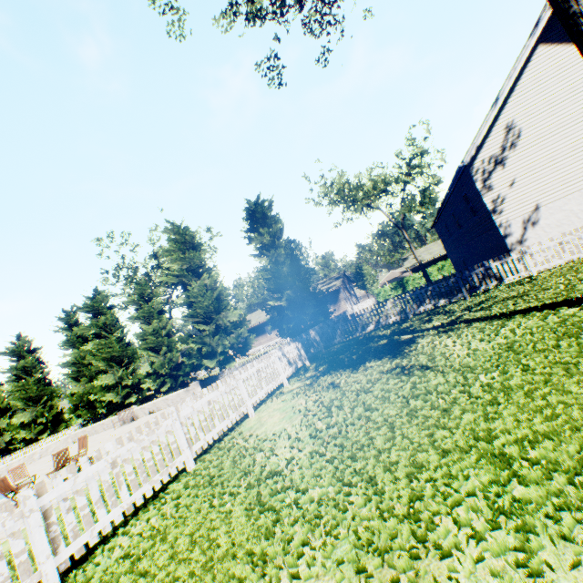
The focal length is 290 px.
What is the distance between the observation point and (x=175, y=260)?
22547 millimetres

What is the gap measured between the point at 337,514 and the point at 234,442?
15.0 feet

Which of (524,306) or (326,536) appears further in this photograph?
(524,306)

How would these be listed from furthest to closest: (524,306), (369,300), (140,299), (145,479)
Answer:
1. (369,300)
2. (140,299)
3. (524,306)
4. (145,479)

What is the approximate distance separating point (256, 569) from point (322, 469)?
1498 mm

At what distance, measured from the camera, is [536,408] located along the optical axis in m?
3.41

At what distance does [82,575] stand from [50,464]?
1874 cm

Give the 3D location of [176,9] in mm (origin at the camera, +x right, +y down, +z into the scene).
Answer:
(-3728, -9120, 9430)

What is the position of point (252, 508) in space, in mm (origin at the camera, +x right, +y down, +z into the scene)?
(-511, 2866, 3846)

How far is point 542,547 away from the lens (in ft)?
6.57

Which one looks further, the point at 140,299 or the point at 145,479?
the point at 140,299

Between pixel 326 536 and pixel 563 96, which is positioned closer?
pixel 326 536

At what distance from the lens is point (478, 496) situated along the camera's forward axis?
8.64 ft

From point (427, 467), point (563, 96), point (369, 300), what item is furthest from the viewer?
point (369, 300)

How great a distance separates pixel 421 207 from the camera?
3484 cm

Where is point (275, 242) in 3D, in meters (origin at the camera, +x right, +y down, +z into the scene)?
(-1.20, -3.66, 21.88)

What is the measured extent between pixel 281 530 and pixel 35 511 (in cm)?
348

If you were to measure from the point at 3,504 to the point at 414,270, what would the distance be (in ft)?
150

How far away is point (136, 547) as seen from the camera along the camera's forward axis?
4.06 meters

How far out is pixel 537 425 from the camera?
3.12m

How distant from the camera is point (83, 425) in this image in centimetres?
2784

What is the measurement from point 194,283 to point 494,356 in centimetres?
2034

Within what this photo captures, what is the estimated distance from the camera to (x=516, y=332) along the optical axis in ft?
20.9
